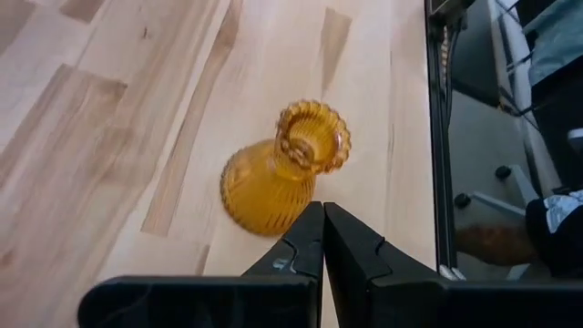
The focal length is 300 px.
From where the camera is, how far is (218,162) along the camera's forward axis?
21.9 centimetres

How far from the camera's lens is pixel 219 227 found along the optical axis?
0.666 ft

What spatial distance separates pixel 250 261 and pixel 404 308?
0.17m

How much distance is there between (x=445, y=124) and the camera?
332 millimetres

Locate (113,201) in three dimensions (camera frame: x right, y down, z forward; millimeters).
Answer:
(-113, 22, 184)

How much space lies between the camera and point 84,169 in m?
0.18

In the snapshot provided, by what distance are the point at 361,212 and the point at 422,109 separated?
0.508 feet

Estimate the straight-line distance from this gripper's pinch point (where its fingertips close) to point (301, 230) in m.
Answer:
0.03

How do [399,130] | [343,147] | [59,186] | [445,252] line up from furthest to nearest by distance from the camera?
1. [399,130]
2. [445,252]
3. [59,186]
4. [343,147]

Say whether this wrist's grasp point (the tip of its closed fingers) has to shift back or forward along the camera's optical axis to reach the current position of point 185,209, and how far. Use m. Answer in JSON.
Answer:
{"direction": "forward", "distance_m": 0.089}

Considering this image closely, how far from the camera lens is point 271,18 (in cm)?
29.3

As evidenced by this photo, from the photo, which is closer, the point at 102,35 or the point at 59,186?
the point at 59,186

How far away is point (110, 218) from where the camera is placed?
0.592 ft

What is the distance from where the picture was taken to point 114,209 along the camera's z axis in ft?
0.60

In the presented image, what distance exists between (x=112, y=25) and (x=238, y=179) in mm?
160

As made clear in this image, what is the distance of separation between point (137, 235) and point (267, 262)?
153mm

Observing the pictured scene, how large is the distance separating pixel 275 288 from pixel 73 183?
0.20 m

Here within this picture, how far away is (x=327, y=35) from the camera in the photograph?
1.033ft

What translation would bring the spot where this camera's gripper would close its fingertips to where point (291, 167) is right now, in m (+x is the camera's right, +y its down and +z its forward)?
(-0.011, -0.019, 0.035)

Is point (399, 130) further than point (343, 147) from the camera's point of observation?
Yes

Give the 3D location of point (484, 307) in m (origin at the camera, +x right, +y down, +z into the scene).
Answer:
(0.023, 0.017, 0.036)

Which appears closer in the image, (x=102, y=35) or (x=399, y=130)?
(x=102, y=35)

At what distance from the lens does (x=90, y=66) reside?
0.686 feet

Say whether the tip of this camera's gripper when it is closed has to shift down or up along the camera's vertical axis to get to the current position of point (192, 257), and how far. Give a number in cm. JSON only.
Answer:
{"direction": "down", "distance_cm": 4.0}

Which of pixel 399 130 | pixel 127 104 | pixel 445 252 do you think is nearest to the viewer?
pixel 127 104

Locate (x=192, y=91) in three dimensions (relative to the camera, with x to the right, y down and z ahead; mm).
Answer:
(-80, -59, 232)
